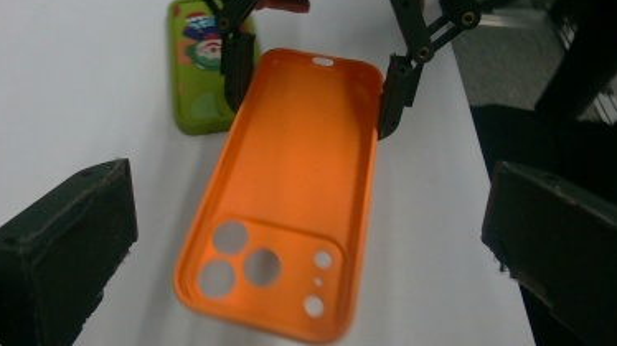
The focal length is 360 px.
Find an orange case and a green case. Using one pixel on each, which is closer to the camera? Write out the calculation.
Orange case: pixel (271, 261), depth ≈ 15.3 cm
Green case: pixel (203, 111), depth ≈ 27.1 cm
Compare the depths: 15.3 < 27.1
Closer: orange case
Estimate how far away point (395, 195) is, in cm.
25.0
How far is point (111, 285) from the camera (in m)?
0.214
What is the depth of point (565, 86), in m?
0.475
